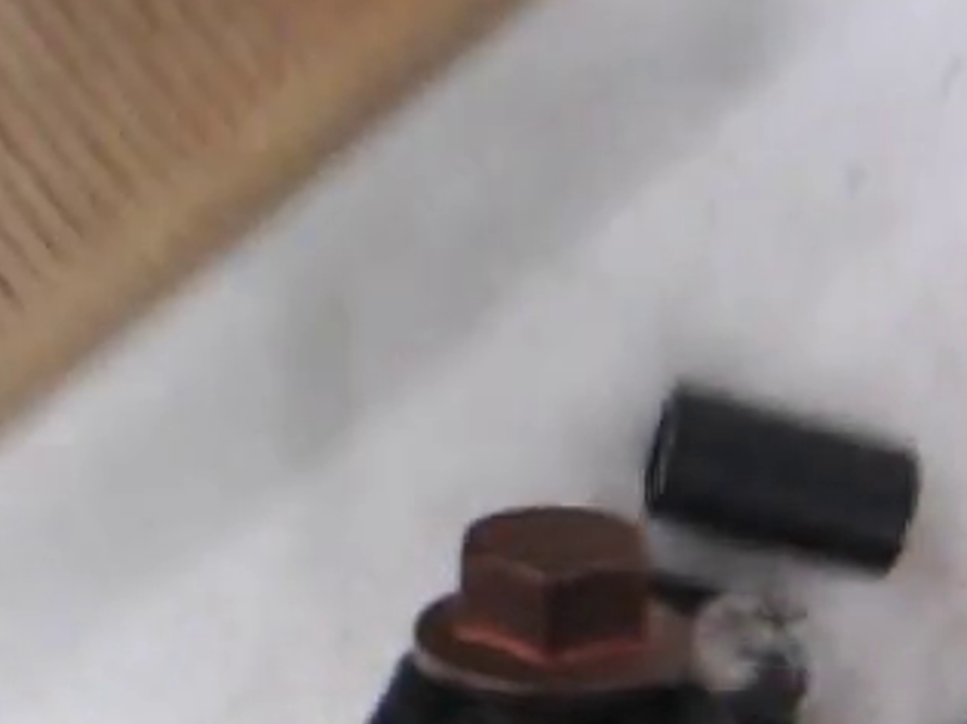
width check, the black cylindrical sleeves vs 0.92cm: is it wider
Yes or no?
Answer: yes
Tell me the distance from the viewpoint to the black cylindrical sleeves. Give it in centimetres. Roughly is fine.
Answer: 22
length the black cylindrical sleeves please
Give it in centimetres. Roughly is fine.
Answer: 4
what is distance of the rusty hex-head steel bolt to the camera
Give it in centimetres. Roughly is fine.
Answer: 10
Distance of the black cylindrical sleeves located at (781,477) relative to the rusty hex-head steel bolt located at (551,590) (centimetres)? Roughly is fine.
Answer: 13
